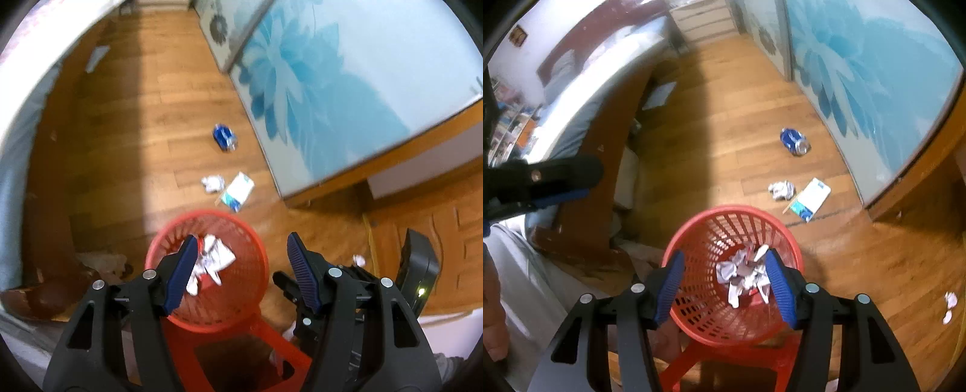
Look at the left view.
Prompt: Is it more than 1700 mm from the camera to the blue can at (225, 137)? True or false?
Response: false

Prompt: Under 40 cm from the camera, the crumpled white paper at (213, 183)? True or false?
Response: false

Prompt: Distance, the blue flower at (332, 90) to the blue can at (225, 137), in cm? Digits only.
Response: 43.5

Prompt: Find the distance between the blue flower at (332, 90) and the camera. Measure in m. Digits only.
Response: 0.436

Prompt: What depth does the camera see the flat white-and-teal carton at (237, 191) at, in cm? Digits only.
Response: 71.5

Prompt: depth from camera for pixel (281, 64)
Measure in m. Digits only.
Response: 0.559

